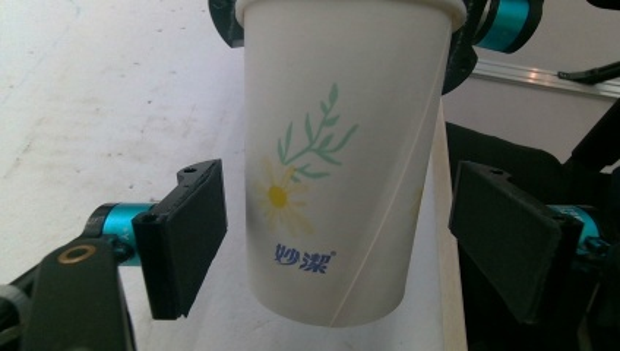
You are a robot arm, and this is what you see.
camera range to the cup at [344, 160]: 3 inches
the surface at [3, 214]-the surface at [215, 59] closer to camera: the surface at [3, 214]
point-to-point distance the surface at [215, 59]–the cup at [344, 160]: 8 inches
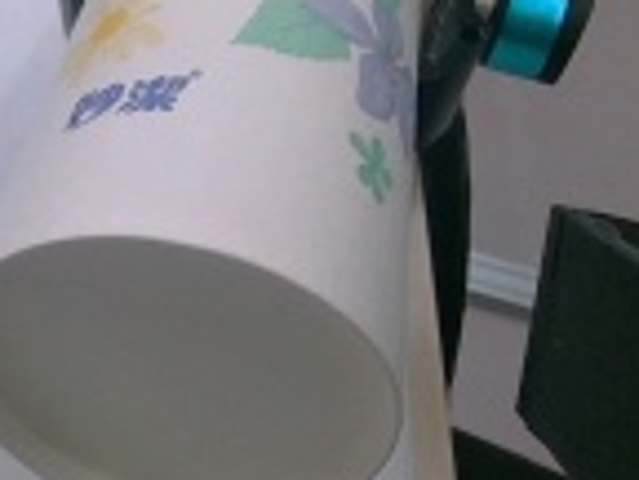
camera range to the surface at [130, 100]: 4 inches
the surface at [2, 95]-the surface at [228, 126] closer to camera: the surface at [228, 126]
point-to-point distance the surface at [130, 100]–the surface at [499, 46]: 3 inches
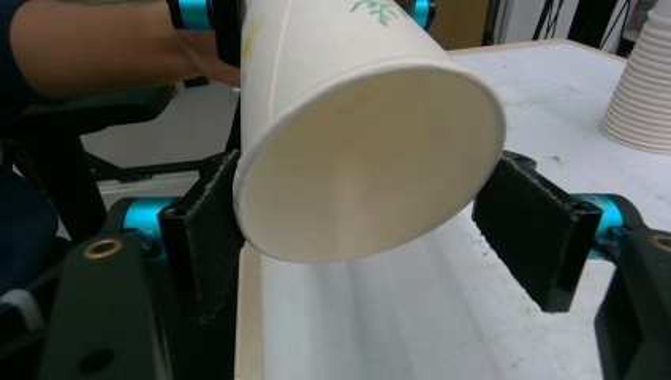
camera range to the surface at [494, 306]: 8 inches
the surface at [125, 228]-the surface at [489, 26] closer to camera: the surface at [125, 228]
point-to-point distance the surface at [489, 26]–the surface at [128, 243]: 88 inches
